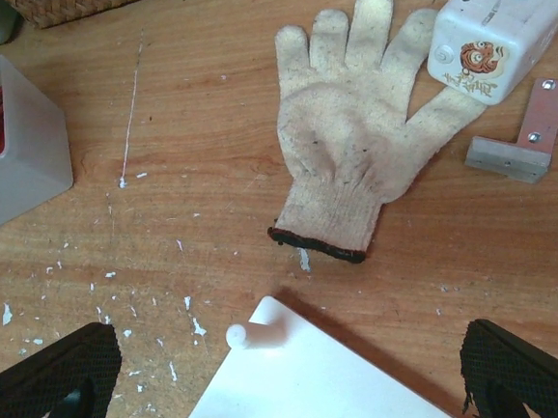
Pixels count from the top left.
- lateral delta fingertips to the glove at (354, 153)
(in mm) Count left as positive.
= -43
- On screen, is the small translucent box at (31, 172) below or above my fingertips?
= Above
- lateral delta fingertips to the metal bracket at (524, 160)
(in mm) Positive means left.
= -137
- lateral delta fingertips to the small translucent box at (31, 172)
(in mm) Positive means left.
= 208
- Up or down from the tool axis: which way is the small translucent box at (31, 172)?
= down
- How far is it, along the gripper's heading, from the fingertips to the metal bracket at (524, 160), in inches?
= 5.5
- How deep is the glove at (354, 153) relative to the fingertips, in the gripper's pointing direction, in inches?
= 7.1
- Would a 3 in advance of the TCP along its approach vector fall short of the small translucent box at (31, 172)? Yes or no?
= Yes
